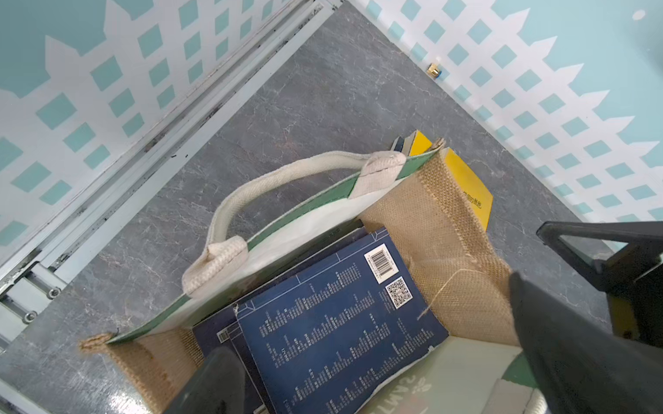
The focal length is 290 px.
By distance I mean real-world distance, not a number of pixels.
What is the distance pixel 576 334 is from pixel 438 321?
0.269m

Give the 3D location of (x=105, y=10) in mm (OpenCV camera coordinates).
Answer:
(-203, -164, 253)

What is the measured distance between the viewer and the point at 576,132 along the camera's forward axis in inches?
21.87

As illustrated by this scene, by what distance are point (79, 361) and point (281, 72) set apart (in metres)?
0.468

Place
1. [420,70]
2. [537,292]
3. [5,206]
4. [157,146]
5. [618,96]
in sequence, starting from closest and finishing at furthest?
[537,292] < [5,206] < [157,146] < [618,96] < [420,70]

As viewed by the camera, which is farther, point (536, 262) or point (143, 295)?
point (536, 262)

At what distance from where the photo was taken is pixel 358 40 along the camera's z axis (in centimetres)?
60.6

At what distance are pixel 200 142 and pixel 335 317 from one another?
0.299 metres

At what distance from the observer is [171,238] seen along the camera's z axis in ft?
1.156

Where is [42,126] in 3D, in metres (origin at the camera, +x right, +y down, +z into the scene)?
(-0.299, -0.078, 0.285)

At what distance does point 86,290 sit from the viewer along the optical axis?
0.292 meters

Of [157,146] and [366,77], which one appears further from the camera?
[366,77]

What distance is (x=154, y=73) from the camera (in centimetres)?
34.7

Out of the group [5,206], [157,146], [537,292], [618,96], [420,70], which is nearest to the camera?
[537,292]

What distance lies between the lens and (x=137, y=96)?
34.9 cm

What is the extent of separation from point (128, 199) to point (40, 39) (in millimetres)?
166

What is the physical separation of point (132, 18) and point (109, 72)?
0.058 m

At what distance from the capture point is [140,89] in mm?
345

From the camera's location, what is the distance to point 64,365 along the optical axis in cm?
26.6

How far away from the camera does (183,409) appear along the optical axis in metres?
0.068

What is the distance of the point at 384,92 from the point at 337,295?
432 mm

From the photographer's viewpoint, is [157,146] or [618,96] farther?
[618,96]

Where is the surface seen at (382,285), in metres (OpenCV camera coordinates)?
(0.053, 0.078, 0.309)
